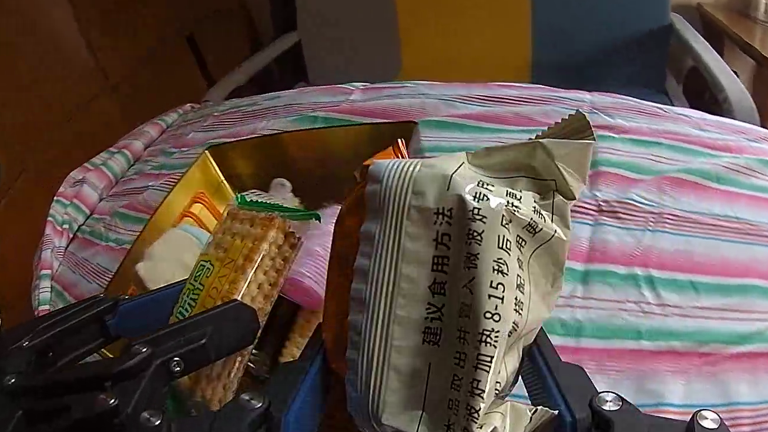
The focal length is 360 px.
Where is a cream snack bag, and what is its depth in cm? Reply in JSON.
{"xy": [463, 248], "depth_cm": 8.0}
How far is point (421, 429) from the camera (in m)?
0.077
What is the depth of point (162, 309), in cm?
13.4
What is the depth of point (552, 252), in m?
0.090
